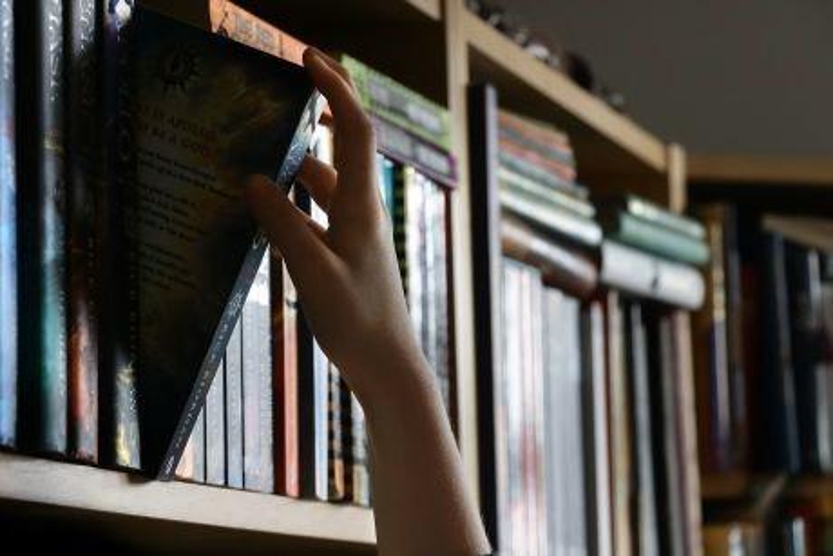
- I'd like the real length of the book at pixel (200, 207), please. Use metres. No need to be exact. Tell me briefly.
- 0.2 metres end to end.
- What's the real length of the dark book spine at pixel (486, 303), longest dimension in metres? No need to be exact. Tell me briefly.
- That's around 0.3 metres.
